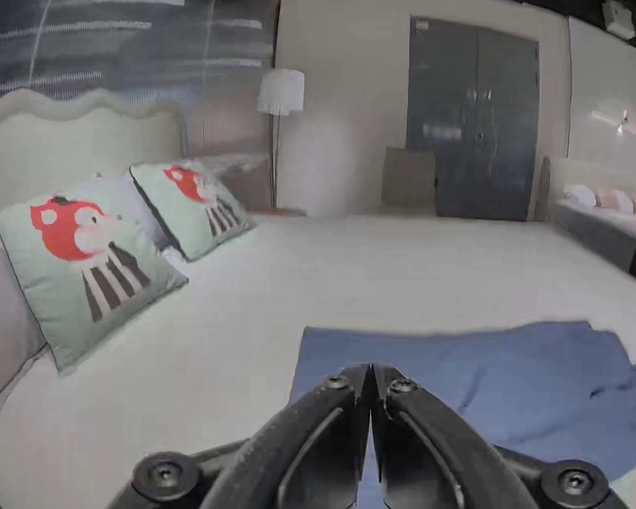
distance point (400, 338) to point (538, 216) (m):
2.97
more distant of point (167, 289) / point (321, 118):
point (321, 118)
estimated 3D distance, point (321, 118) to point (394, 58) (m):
0.95
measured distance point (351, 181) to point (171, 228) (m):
2.15
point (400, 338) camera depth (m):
0.46
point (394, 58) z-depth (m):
2.23
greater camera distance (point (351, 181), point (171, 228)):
point (351, 181)
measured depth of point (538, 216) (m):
2.36
